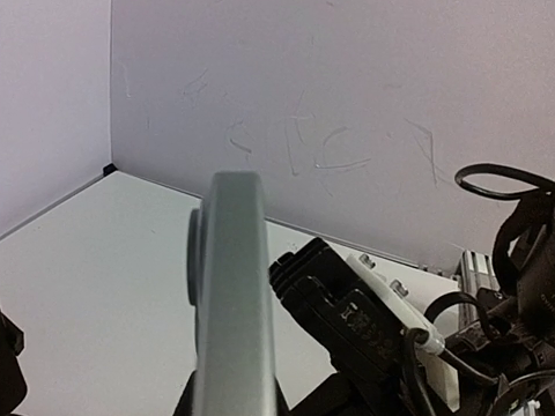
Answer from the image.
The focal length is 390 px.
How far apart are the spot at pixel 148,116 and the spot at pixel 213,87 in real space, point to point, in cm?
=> That's roughly 16.3 centimeters.
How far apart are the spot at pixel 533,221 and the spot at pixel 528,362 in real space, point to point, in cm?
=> That's roughly 6.7 centimeters.
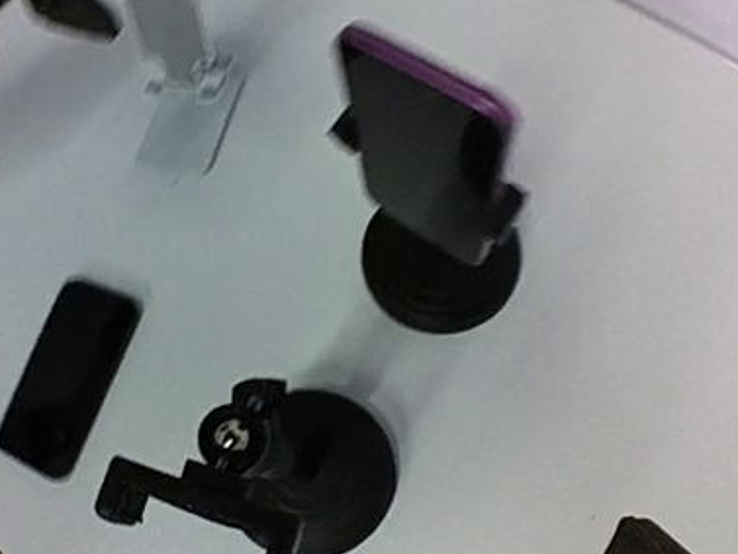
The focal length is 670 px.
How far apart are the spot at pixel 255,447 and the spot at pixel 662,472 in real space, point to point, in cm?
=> That's roughly 29.7 centimeters.
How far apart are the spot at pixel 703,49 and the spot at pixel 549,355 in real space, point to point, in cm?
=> That's roughly 31.3 centimeters.
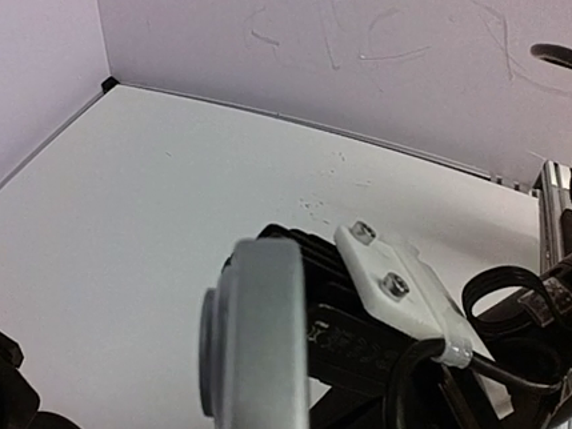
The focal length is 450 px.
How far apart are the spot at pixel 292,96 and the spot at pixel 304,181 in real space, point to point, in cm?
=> That's roughly 18.0 centimeters.
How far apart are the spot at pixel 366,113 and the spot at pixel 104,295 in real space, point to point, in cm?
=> That's roughly 44.6 centimeters.
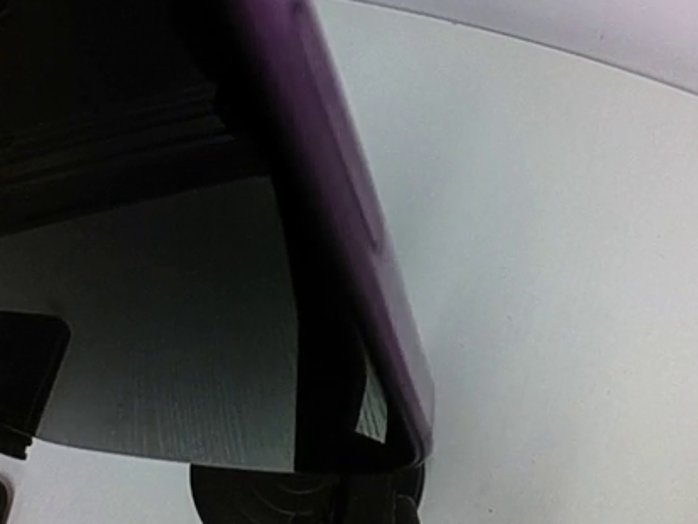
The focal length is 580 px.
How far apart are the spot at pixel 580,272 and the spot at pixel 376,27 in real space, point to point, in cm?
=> That's roughly 27.6 centimeters.
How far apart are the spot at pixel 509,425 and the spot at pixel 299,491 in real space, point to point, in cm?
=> That's roughly 10.8 centimeters.
